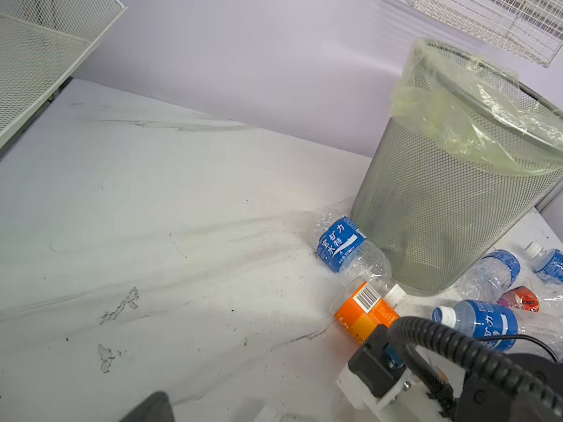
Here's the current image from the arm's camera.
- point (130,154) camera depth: 0.560m
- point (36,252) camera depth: 0.413m
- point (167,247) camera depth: 0.454m
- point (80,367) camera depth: 0.341m
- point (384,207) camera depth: 0.462m
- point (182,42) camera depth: 0.642m
